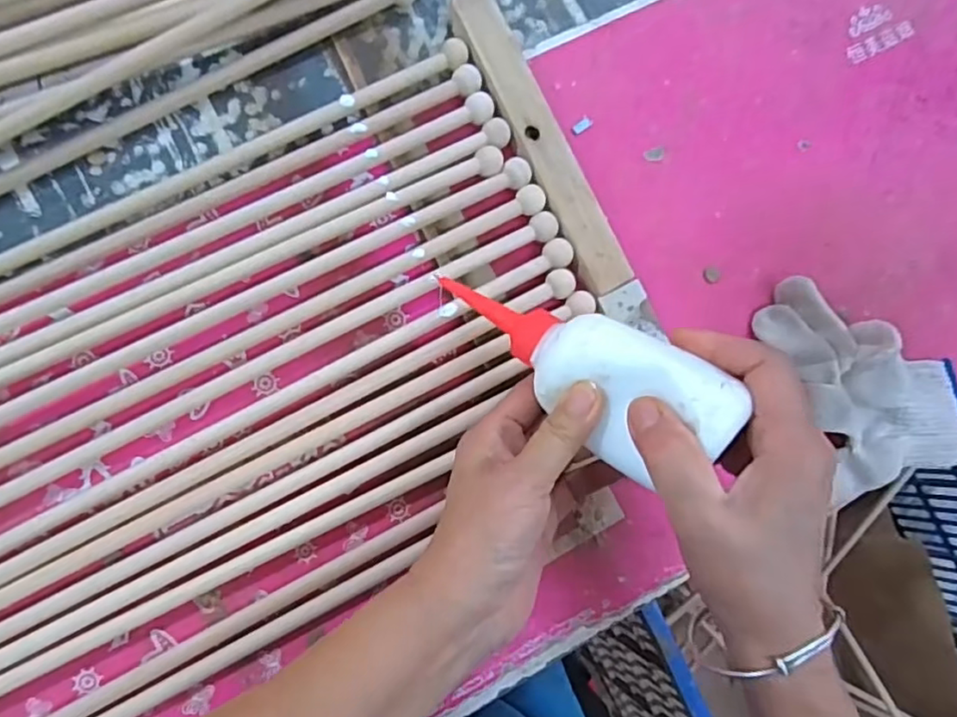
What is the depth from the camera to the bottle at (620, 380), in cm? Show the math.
Opposite edges: (437, 279), (725, 452)
Physical size across the view ≈ 17.6 cm
Size in the image = √((725 − 437)² + (452 − 279)²) = 336 px
Focal length ≈ 620 px
Depth = focal length × physical size ÷ size in the image = 620 × 17.6 ÷ 336 = 32.5 cm
